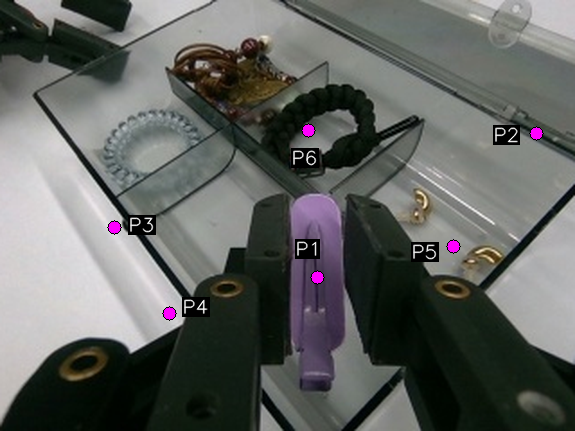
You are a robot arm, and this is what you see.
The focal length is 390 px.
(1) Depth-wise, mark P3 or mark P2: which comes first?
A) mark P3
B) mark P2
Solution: B
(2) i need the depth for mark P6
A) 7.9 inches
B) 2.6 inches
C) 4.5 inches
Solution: A
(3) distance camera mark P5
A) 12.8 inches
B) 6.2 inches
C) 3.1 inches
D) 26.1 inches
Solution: B
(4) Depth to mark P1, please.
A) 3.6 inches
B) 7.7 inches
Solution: A
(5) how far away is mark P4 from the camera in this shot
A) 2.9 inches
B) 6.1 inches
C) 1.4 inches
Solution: B
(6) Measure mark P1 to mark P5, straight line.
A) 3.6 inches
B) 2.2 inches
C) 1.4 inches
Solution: A
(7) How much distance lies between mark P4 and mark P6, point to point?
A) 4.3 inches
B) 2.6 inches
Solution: A
